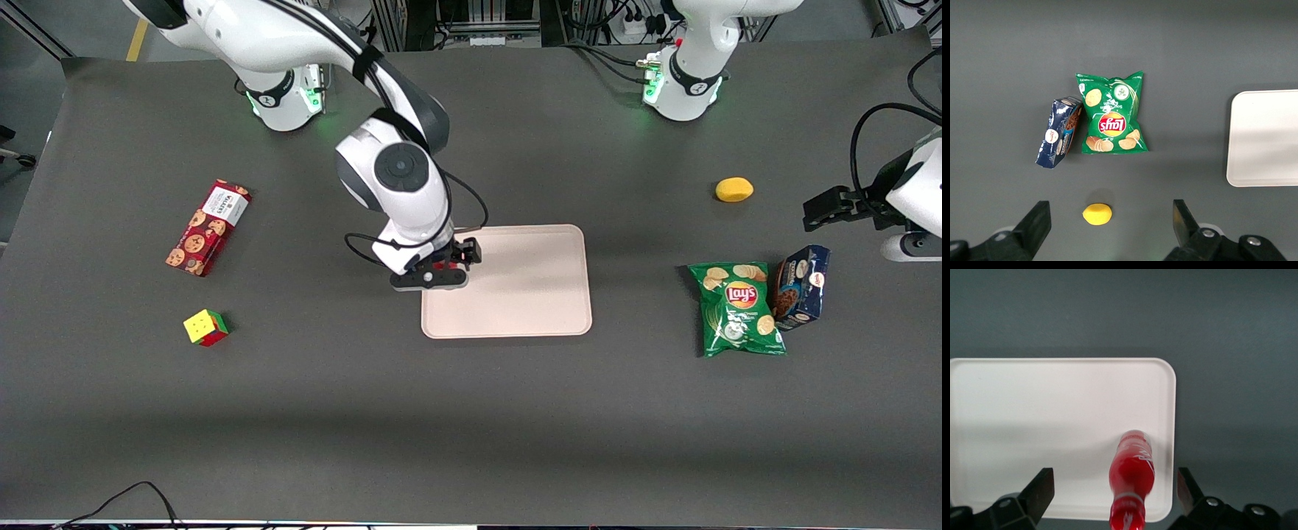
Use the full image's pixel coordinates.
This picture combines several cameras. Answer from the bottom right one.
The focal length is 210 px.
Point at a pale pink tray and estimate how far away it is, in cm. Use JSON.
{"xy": [1032, 410], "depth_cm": 34.4}
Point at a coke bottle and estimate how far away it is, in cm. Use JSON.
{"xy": [1132, 467], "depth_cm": 20.9}
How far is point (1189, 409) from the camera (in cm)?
33.4
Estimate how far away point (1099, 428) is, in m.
0.343
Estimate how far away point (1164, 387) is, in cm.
33.1
